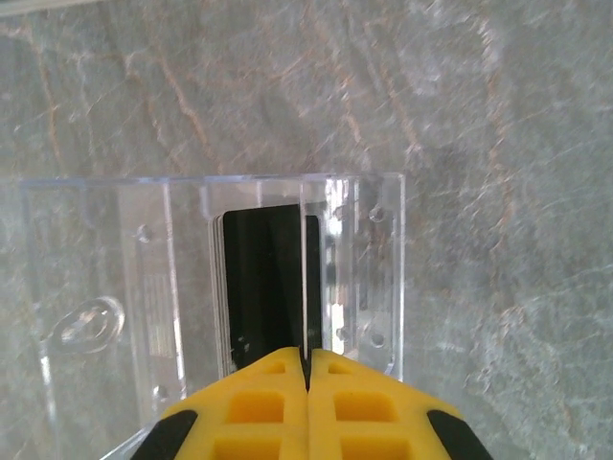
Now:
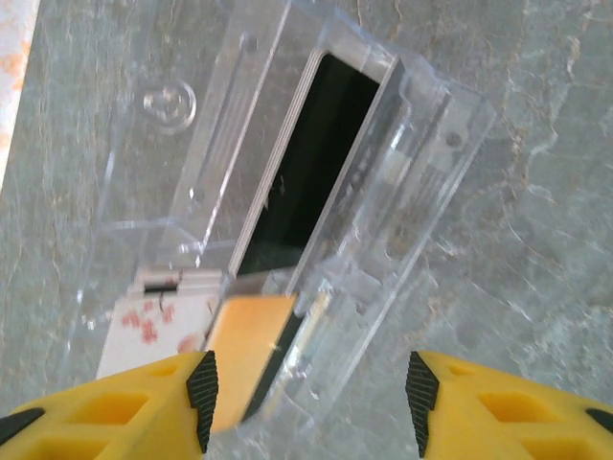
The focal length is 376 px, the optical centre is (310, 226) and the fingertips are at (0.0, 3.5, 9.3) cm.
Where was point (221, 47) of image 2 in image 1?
[122, 252]
